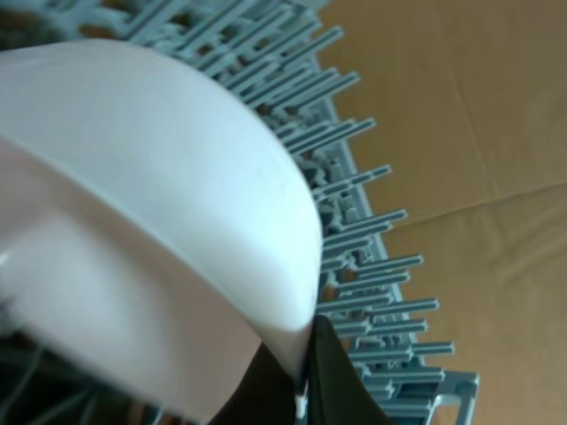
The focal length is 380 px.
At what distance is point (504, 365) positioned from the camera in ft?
1.623

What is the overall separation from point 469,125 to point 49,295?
1.525ft

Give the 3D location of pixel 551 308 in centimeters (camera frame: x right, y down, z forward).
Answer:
(32.2, 11.6, 45.0)

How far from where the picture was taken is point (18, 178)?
11.2 centimetres

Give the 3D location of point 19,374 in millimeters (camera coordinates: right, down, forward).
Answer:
(-126, 78, 185)

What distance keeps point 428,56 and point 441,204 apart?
0.612 feet

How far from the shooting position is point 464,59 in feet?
1.462

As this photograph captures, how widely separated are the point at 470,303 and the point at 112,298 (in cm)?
48.1

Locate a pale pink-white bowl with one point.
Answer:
[130,177]

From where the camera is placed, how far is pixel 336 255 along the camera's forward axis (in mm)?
404

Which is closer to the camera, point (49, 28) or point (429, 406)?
point (49, 28)

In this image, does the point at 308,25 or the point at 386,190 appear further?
the point at 386,190

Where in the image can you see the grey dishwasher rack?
(372, 224)

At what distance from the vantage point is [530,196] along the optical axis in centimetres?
43.8

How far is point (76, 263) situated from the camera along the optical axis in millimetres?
135

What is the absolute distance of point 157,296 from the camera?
0.139 m

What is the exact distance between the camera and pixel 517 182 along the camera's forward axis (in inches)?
17.40

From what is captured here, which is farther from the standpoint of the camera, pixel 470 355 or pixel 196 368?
pixel 470 355

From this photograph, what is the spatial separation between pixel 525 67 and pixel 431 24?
0.119 m
